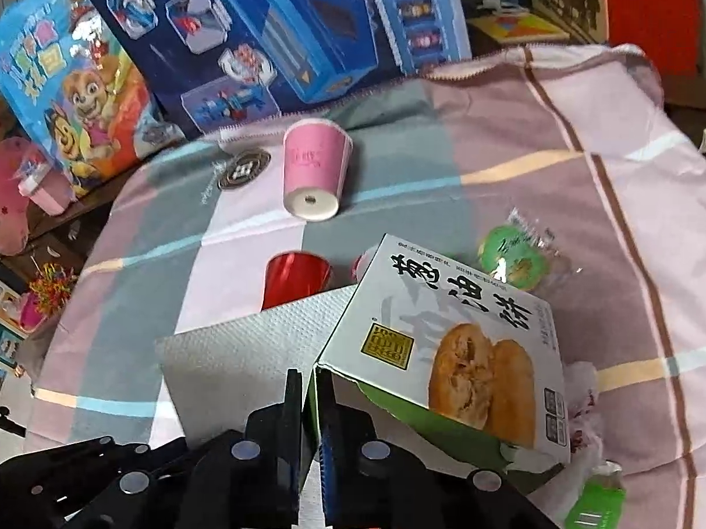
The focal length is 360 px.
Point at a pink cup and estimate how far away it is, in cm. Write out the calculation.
Location: (318, 146)
Edges: (284, 169), (346, 169)
Span in the image = 346 - 284 = 62 px
Actual span ≈ 5.8 cm
Depth = focal length · actual span / span in the image = 360 · 5.8 / 62 = 33.7 cm
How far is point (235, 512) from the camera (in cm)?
6.1
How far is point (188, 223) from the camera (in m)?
0.443
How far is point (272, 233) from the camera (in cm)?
36.3
